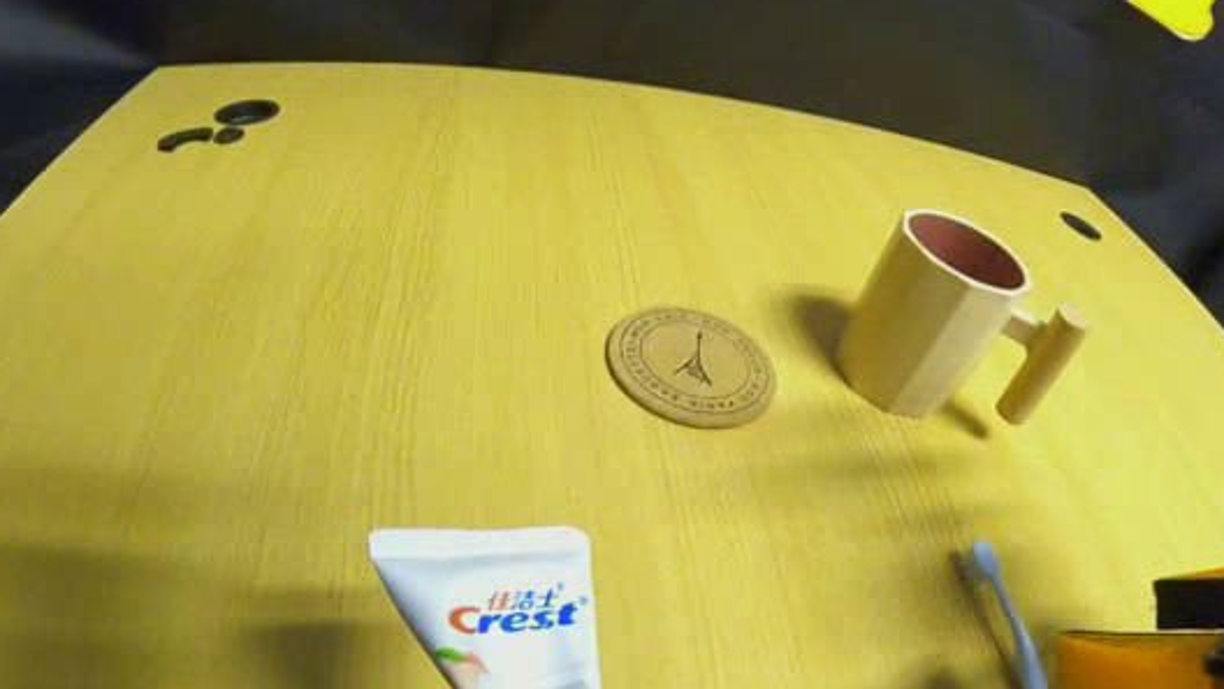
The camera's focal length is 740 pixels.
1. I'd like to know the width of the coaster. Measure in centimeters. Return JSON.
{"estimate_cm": 9.3}
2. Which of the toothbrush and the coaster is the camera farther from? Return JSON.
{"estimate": "coaster"}
